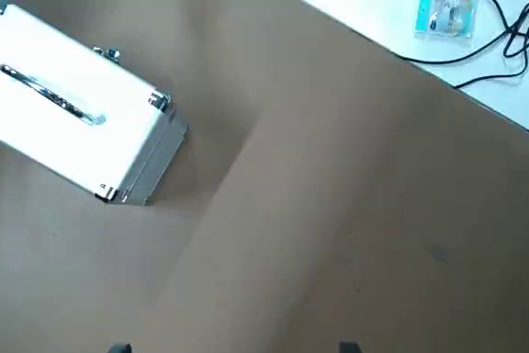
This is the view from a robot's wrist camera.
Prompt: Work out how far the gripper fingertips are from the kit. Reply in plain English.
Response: Measured from the fingertips, the kit is 40.5 centimeters away.

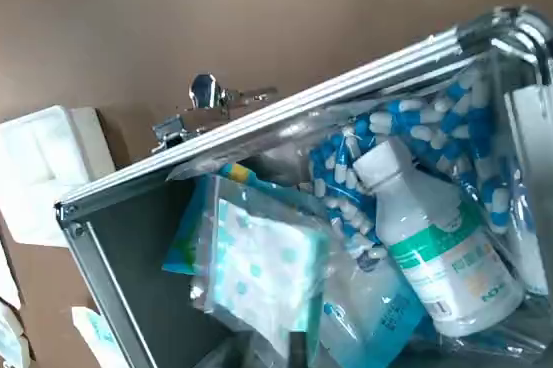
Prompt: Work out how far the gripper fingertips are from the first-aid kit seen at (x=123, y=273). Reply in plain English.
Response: Measured from the fingertips, the first-aid kit seen at (x=123, y=273) is 13.6 centimeters away.

